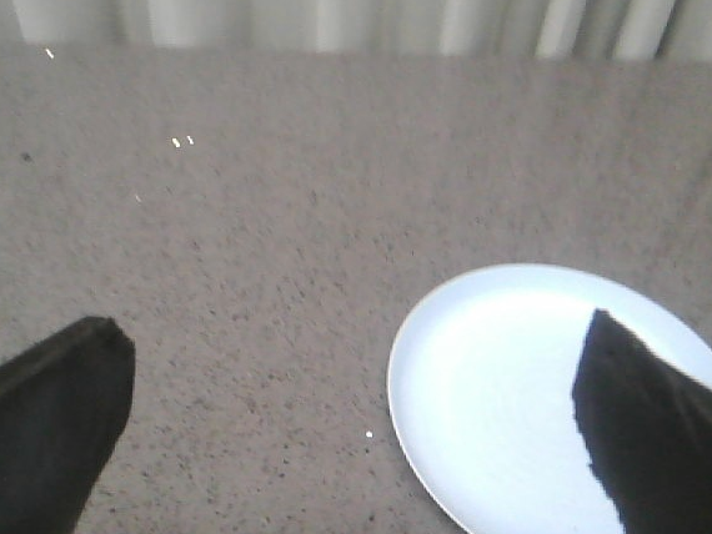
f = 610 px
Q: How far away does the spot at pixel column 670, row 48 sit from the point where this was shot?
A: 25.8 in
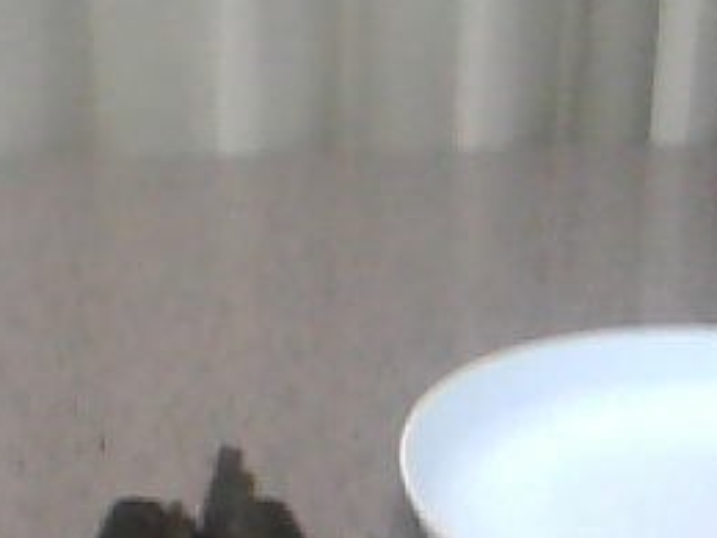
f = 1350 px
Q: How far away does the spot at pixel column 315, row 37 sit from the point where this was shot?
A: 29.6 in
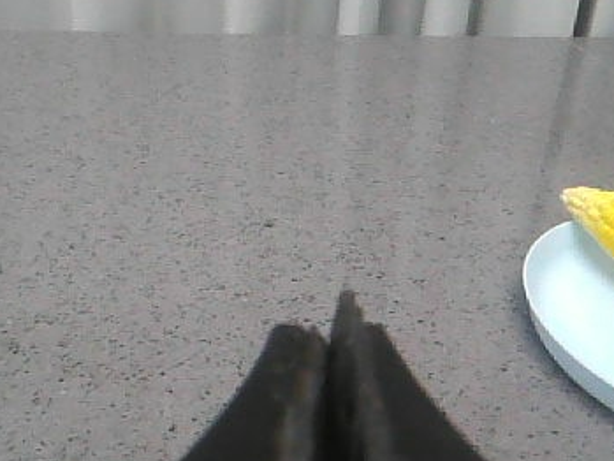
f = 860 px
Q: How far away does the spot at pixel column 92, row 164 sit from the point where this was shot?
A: 21.0 in
